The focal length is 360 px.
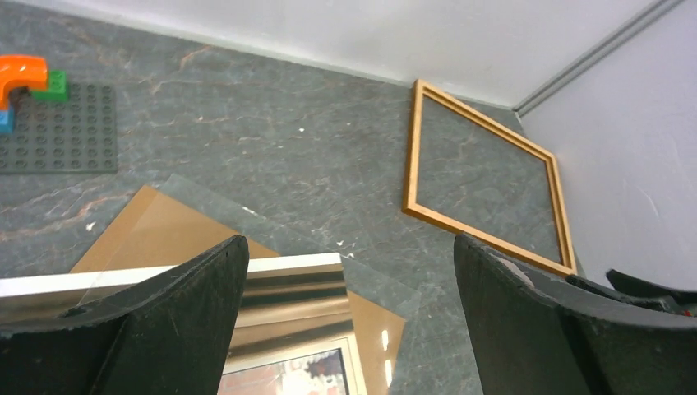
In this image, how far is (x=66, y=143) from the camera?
42.0 cm

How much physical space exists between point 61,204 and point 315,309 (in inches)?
12.74

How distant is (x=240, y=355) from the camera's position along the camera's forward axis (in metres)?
0.415

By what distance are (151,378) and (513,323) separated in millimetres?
89

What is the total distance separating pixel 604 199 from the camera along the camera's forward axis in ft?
2.650

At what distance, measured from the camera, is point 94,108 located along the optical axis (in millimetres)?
451

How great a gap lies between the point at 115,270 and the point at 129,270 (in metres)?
0.013

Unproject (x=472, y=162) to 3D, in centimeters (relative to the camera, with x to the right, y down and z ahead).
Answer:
(25.8, -7.9, 77.4)

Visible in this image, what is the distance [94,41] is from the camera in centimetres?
49.6

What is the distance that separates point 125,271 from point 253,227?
157mm

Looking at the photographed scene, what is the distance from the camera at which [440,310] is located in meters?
0.576

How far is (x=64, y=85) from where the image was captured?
43.0 cm

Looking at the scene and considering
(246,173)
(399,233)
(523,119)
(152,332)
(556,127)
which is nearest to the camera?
(152,332)

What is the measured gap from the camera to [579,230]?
855mm

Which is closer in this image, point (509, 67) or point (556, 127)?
point (509, 67)

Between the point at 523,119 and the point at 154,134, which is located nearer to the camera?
the point at 154,134

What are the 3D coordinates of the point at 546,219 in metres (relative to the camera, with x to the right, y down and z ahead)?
(0.446, 0.047, 0.816)
